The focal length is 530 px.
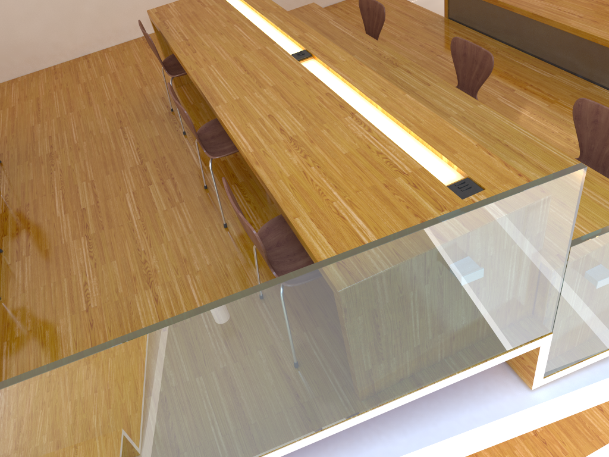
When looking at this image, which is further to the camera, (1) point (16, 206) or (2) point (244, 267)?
(1) point (16, 206)

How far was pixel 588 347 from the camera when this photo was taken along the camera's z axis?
7.08 feet

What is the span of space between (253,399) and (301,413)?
0.22 m

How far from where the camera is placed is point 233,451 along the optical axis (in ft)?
5.76

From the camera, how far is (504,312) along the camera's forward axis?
1.79 m

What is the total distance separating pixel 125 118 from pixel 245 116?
6.39 ft

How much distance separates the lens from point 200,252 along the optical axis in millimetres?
2687

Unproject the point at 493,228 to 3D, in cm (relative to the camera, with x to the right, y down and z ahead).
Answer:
(54, 0, 151)

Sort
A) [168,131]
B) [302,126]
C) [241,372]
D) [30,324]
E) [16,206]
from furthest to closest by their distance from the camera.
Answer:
[168,131] → [16,206] → [30,324] → [302,126] → [241,372]

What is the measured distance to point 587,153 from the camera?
2.49 meters

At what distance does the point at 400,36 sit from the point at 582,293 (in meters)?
3.68

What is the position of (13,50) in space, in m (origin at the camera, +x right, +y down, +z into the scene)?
(-2.71, -1.66, 4.91)

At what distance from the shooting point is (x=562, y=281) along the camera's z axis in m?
1.80

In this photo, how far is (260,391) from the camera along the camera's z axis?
1.61m

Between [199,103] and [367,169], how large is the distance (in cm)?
236

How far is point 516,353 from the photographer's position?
6.50 feet

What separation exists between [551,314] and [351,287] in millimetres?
890

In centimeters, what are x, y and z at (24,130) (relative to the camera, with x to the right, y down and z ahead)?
(-220, -77, 414)

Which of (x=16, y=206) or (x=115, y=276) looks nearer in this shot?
(x=115, y=276)

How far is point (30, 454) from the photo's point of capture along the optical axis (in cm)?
144

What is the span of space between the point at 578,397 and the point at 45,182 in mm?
3294

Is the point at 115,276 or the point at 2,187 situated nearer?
the point at 115,276

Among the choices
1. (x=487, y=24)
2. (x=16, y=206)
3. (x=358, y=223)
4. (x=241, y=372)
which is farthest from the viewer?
(x=487, y=24)
